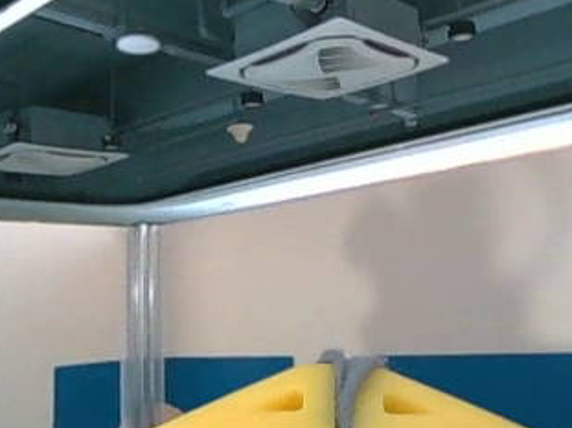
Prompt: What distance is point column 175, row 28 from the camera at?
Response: 3.569 m

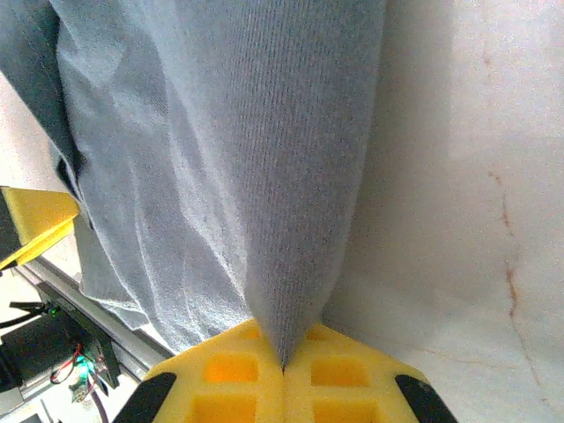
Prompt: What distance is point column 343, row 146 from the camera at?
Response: 0.074 m

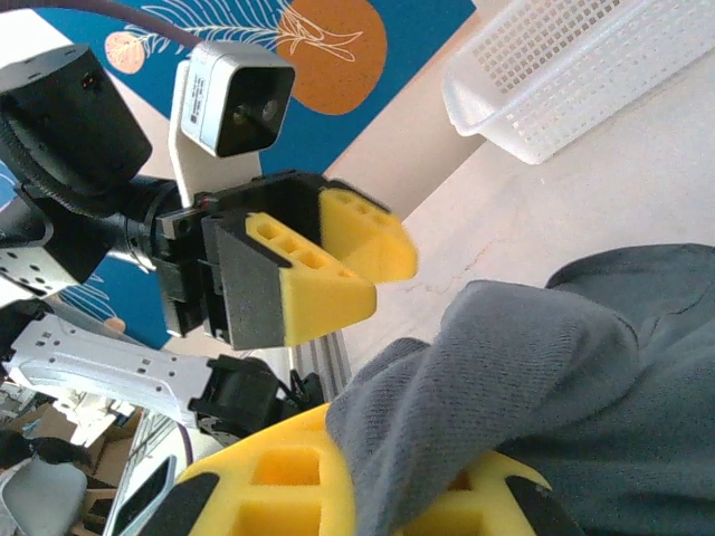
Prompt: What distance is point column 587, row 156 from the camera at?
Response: 0.466 m

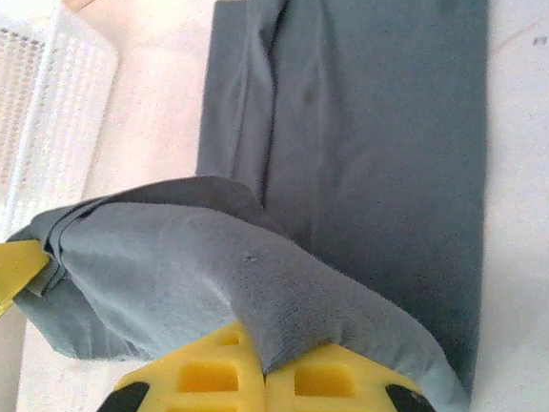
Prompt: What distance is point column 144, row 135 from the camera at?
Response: 0.455 m

